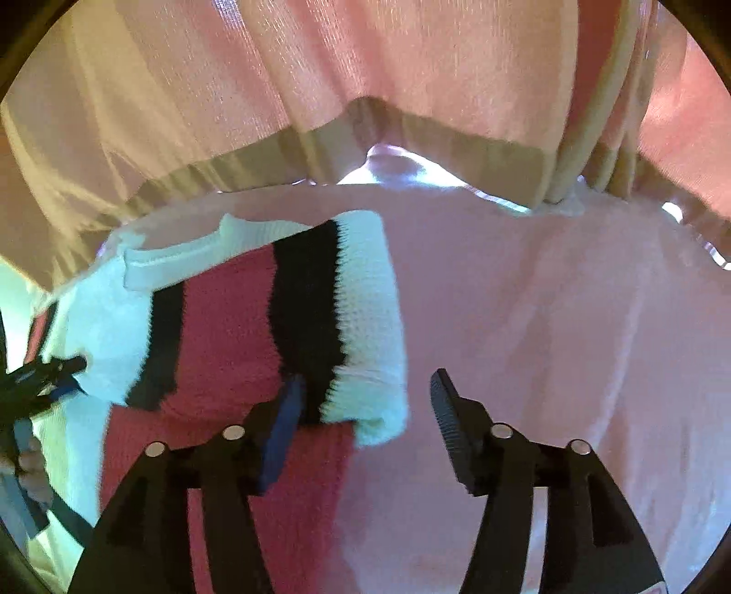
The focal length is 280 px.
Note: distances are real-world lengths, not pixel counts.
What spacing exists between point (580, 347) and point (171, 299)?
14.15 inches

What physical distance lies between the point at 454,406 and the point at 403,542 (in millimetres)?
107

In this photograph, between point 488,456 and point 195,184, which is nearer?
point 488,456

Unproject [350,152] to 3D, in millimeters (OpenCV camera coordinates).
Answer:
(-18, -158, 262)

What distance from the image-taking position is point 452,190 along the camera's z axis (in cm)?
26.2

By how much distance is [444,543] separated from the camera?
11.8 centimetres

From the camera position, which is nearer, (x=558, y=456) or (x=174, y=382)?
(x=558, y=456)

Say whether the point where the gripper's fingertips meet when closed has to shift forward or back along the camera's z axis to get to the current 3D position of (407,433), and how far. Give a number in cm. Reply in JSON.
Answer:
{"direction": "forward", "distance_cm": 2.9}

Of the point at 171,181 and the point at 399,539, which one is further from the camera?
the point at 171,181

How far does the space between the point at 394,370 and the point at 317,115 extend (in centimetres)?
22.9

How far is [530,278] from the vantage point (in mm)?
198

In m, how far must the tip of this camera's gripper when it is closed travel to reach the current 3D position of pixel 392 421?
0.049

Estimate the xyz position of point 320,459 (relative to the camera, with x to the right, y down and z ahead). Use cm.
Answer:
(-2.9, 9.3, 15.2)

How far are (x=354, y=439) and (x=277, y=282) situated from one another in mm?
129

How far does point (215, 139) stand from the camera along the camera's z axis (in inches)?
9.15

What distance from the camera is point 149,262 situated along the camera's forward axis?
0.277 meters

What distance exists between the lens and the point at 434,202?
256 millimetres

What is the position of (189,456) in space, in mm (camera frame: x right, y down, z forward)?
(-57, 48, 68)

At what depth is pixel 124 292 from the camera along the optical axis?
256 mm

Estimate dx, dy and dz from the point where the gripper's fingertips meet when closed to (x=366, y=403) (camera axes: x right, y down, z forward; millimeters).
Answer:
(-2, 22, 34)

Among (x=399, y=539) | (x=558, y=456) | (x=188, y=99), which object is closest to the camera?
(x=558, y=456)

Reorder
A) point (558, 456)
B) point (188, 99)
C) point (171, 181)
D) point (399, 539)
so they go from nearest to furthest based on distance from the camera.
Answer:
point (558, 456), point (399, 539), point (188, 99), point (171, 181)

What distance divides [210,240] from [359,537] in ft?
0.981

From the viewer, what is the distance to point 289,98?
20.2 cm

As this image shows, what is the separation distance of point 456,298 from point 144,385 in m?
0.279

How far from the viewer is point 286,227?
0.852 feet

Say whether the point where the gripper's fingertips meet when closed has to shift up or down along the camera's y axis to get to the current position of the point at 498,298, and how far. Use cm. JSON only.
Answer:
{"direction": "up", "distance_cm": 4.2}
